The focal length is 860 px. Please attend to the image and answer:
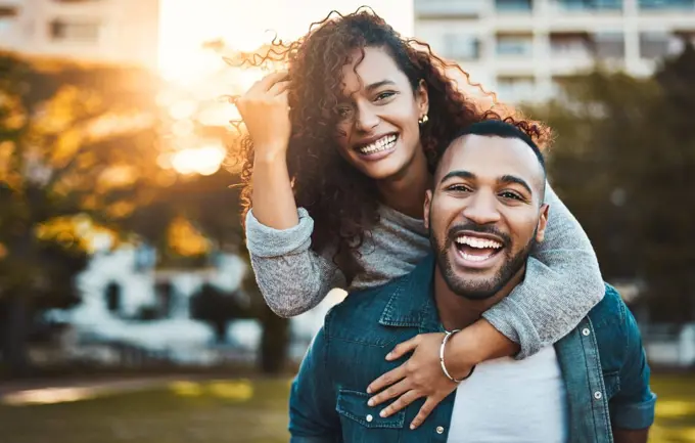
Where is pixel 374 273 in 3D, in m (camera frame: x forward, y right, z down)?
(2.81, 0.09, 0.17)

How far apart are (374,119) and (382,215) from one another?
37 cm

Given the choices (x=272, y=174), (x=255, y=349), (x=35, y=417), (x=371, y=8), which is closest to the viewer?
(x=272, y=174)

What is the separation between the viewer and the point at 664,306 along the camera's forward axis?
1125 inches

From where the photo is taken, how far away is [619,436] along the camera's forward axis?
8.46 feet

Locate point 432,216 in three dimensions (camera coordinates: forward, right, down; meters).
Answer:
(2.51, 0.25, -0.01)

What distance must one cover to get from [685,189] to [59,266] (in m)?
21.2

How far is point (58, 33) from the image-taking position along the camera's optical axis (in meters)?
46.0

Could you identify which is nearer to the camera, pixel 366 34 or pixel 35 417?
pixel 366 34

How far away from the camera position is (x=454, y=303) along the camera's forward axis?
2.62 metres

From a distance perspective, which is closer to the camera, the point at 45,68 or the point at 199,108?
the point at 199,108

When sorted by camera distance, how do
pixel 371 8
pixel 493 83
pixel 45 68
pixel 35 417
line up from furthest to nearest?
pixel 493 83 > pixel 45 68 > pixel 35 417 > pixel 371 8

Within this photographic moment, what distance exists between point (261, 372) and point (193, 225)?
6787mm

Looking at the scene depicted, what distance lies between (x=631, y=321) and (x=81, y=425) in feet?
38.5

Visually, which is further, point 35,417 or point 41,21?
point 41,21

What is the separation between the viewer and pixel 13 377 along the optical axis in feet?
79.3

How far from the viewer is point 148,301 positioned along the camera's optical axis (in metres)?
45.2

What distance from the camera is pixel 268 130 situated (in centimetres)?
251

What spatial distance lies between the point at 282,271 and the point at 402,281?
0.43 meters

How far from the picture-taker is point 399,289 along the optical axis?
2.71 meters

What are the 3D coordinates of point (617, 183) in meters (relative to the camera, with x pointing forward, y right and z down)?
(28.27, 8.86, -1.24)

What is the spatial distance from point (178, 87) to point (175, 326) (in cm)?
2853

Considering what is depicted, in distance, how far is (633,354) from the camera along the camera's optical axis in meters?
2.57
